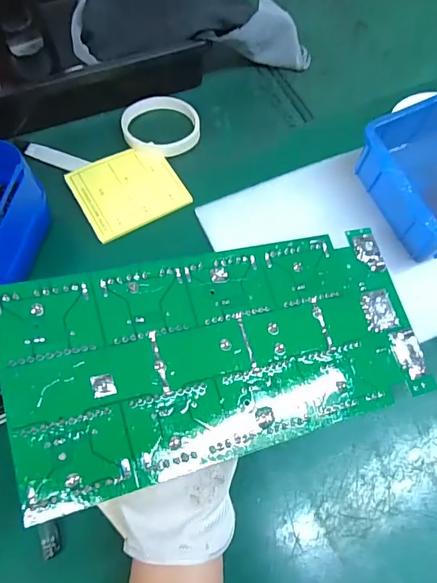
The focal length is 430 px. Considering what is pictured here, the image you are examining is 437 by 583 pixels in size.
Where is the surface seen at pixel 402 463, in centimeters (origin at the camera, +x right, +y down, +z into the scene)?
(15.2, 14.3, 33.9)

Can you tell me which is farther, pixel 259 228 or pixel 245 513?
pixel 259 228

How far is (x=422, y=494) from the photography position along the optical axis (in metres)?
0.328

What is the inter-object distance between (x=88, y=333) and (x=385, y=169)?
294 millimetres

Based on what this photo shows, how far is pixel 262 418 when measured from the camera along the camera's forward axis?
26.9 cm

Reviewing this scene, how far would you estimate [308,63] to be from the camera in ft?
1.825

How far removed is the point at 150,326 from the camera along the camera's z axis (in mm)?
275

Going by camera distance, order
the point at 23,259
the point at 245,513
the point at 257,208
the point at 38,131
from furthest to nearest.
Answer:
the point at 38,131
the point at 257,208
the point at 23,259
the point at 245,513

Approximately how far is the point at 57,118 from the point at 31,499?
1.481 feet

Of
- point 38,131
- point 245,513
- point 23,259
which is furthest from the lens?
point 38,131

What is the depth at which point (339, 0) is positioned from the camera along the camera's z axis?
62.9 cm

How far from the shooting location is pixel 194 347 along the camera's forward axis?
0.277 metres

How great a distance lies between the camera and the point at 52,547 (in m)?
0.313

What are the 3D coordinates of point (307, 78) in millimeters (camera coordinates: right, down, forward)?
(111, -261, 550)

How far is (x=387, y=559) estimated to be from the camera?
0.307 metres

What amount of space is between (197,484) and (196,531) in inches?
1.14

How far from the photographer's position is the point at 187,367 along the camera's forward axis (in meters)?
0.271

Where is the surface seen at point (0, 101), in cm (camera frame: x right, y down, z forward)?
(-23.7, -20.5, 48.9)

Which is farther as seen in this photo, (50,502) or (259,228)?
(259,228)

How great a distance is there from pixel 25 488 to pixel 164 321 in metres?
0.123

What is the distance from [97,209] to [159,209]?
6.4 cm

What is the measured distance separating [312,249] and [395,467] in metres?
0.192

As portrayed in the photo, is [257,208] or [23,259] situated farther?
[257,208]
